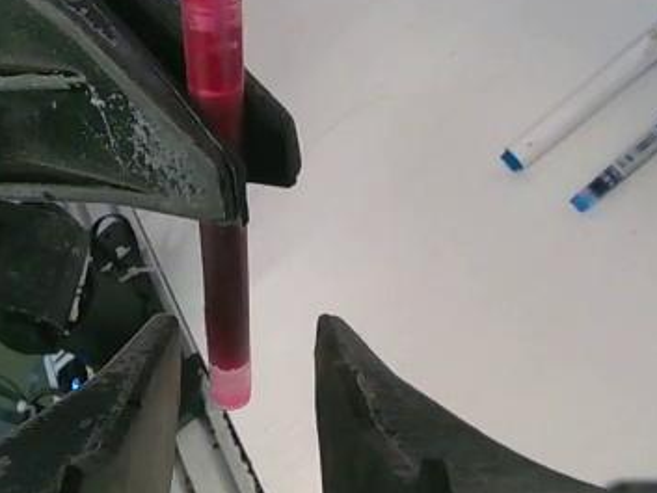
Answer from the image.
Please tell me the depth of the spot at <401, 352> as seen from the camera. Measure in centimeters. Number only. 42.6
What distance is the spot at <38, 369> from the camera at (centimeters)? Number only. 60.4
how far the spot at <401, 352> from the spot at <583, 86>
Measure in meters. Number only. 0.187
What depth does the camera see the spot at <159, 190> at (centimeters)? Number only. 12.8
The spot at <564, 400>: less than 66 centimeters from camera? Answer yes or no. yes
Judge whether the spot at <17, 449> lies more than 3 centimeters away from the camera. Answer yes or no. yes
